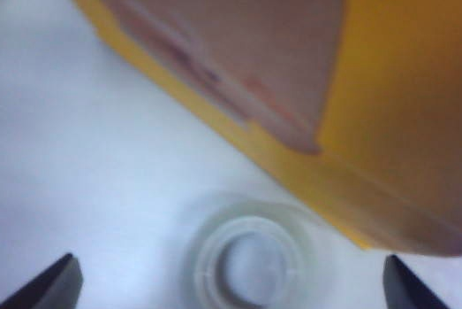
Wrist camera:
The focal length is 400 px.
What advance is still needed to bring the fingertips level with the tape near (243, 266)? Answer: About 3.7 centimeters along the axis.
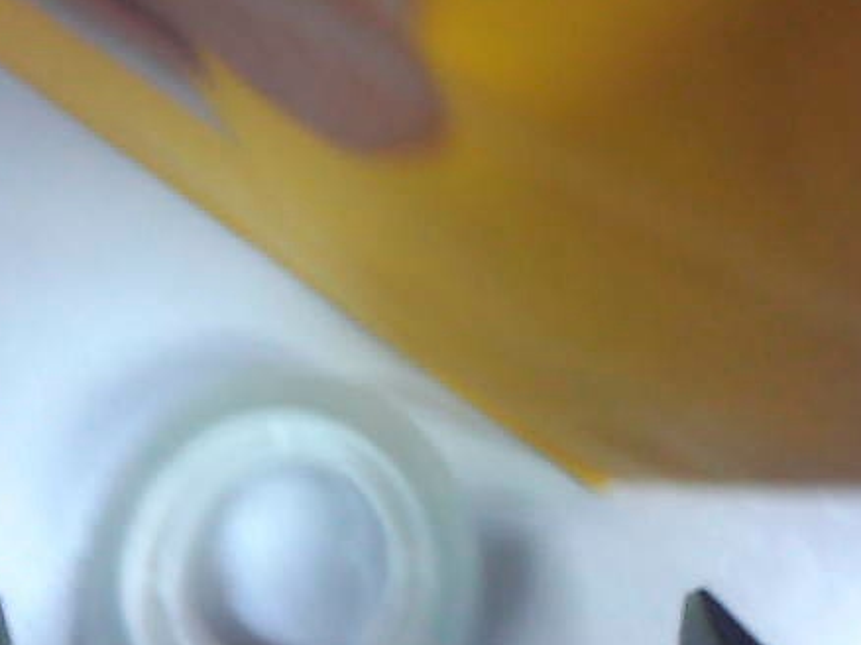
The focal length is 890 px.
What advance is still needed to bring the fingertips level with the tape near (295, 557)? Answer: About 2.1 centimeters along the axis.
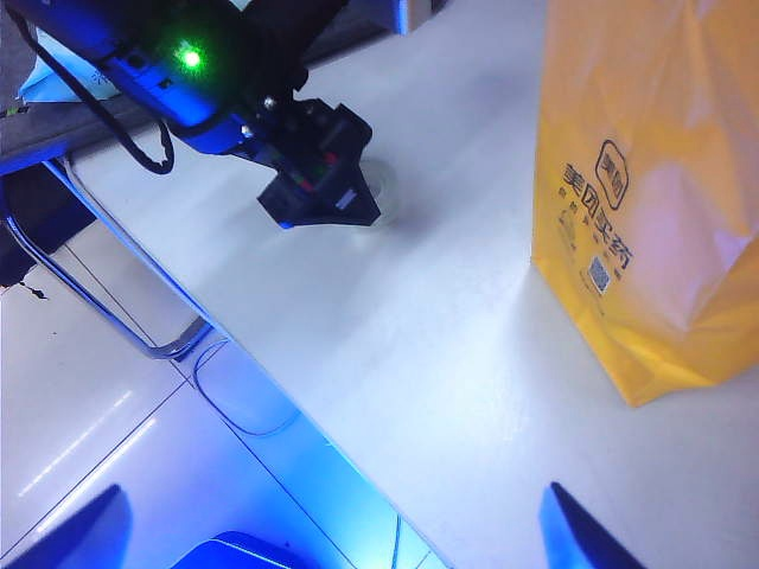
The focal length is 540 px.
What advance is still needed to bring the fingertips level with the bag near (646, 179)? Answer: About 9.2 centimeters along the axis.
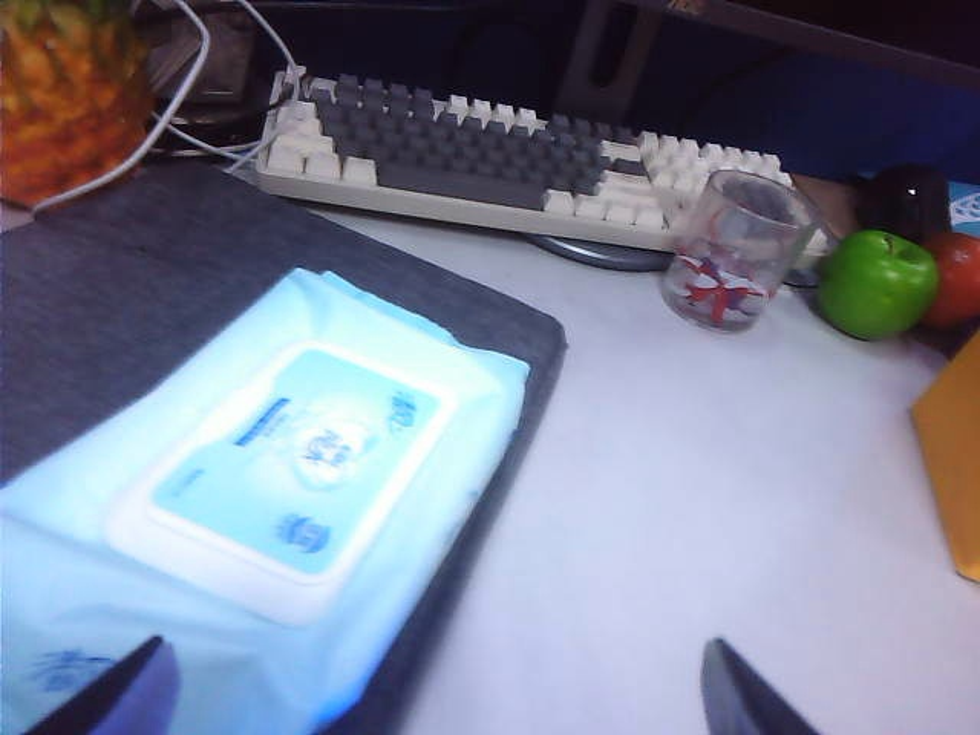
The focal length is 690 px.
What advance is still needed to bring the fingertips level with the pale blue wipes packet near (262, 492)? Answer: About 10.5 centimeters along the axis.
